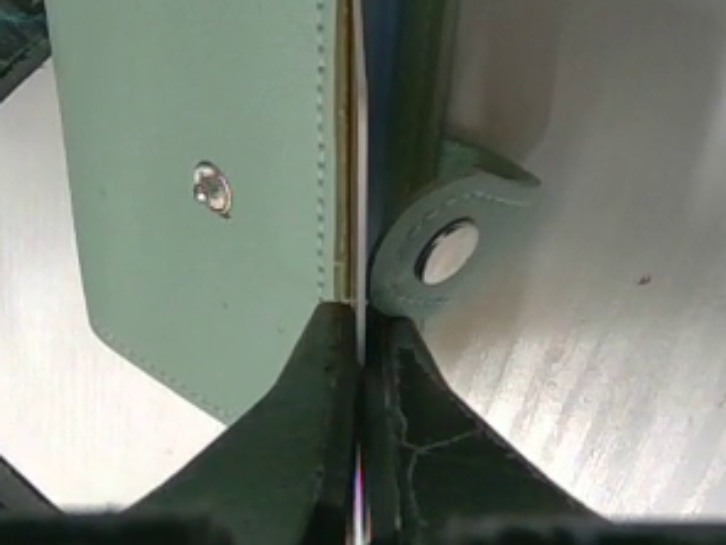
extra depth of the spot at (177, 82) over the spot at (339, 340) (centimeters):
3.6
extra depth of the spot at (52, 411) over the spot at (661, 506) (centimeters):
12.1
the spot at (653, 204) depth from viewpoint (centimeters):
14.8
the spot at (236, 148) depth (from camera) (centimeters):
15.8
the spot at (217, 84) camera depth (centimeters):
15.5
